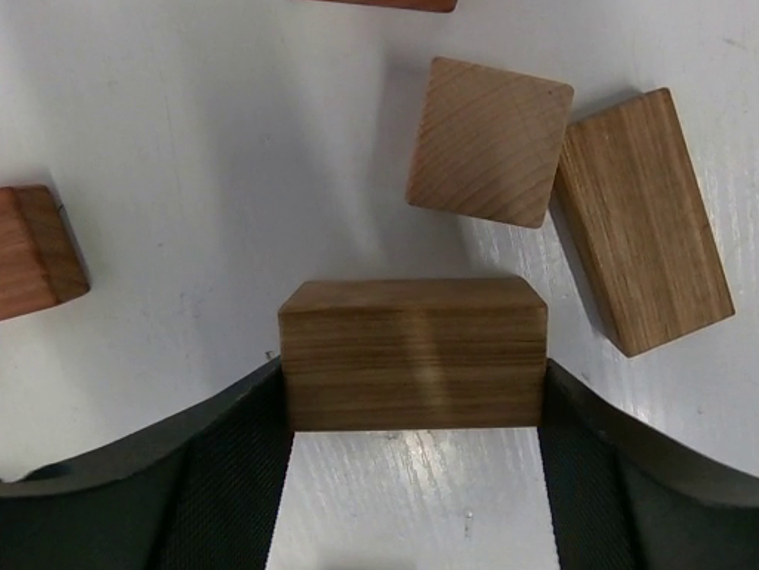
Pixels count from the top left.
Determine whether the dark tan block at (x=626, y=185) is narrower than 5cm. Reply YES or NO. YES
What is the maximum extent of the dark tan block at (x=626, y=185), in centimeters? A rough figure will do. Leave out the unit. 6
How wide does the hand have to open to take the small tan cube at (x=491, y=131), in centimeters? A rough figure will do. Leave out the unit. 3
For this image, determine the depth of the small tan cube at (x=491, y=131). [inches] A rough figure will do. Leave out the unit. 5
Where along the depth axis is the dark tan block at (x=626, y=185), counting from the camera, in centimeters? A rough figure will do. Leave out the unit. 14
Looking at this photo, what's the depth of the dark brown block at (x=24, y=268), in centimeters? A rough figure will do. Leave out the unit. 13
